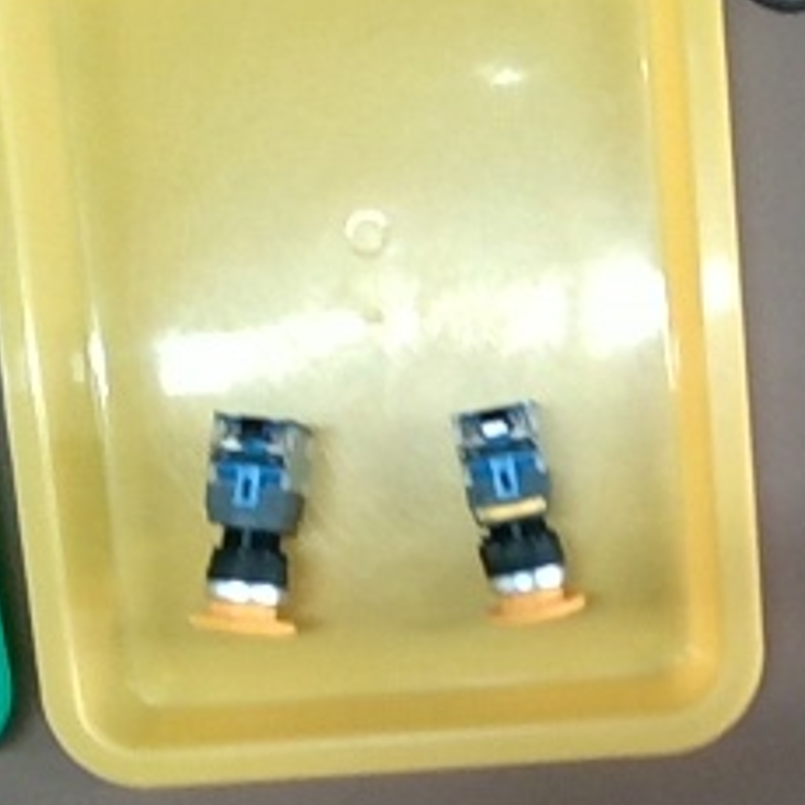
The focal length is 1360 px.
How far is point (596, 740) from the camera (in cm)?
49.5
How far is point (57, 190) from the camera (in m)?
0.497
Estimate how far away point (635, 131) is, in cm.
49.1
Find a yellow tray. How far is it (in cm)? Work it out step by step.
Location: (348, 96)
Edge pixels: (0, 321), (736, 260)
Size in the image = sqrt((736 - 0)**2 + (321 - 260)**2) = 739 px
Physical size ~ 26.3 cm
Distance from the camera = focal length * physical size / size in the image = 1360 * 26.3 / 739 = 48.4 cm
